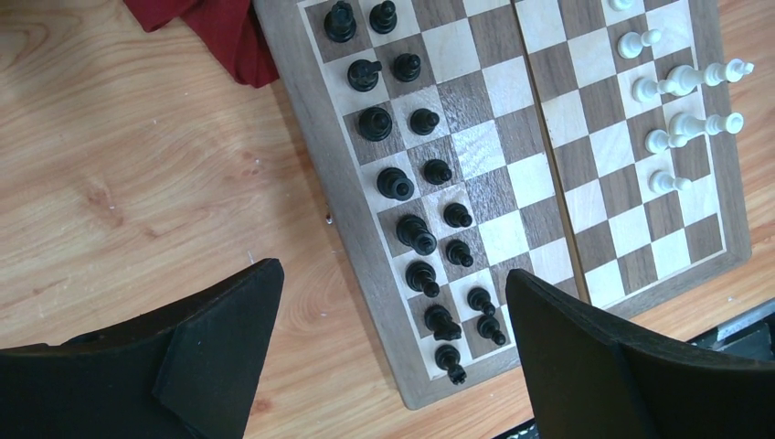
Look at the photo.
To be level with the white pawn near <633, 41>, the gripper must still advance 168 mm.
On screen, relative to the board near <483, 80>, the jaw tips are lower.
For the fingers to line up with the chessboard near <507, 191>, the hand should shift 73 mm to the right.
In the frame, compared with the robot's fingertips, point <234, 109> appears higher.
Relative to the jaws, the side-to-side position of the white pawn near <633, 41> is 149 mm to the right.
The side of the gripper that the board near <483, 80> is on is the right.
